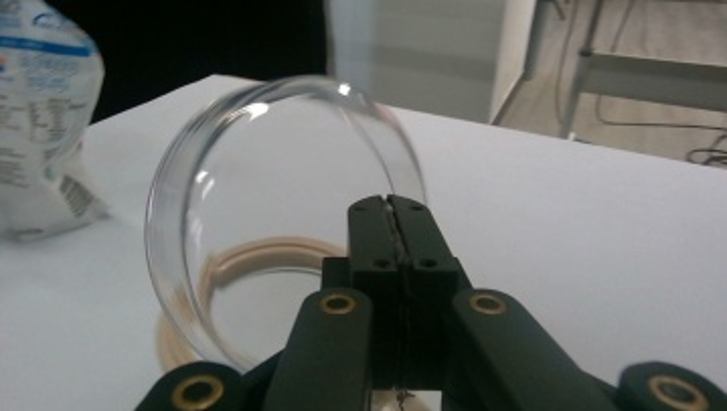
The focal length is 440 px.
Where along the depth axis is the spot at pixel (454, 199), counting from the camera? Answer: approximately 14.8 in
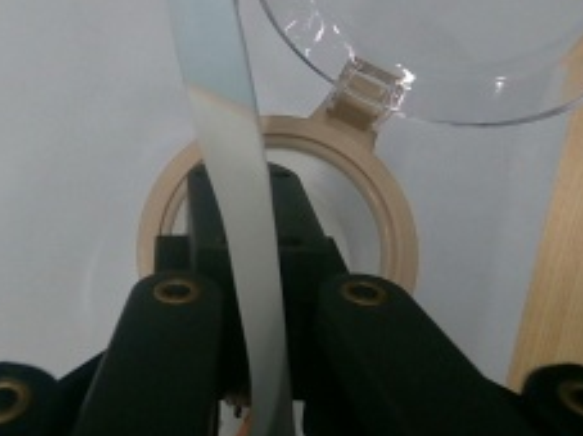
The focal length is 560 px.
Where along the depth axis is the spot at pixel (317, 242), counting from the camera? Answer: approximately 3.8 in
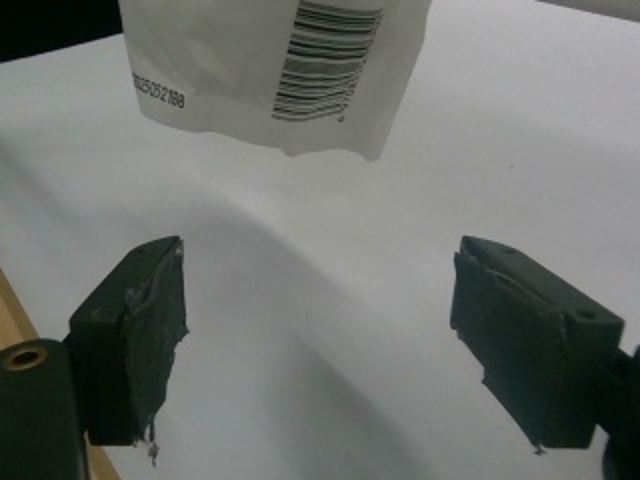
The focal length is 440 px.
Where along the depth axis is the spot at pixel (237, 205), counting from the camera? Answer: approximately 7.8 in
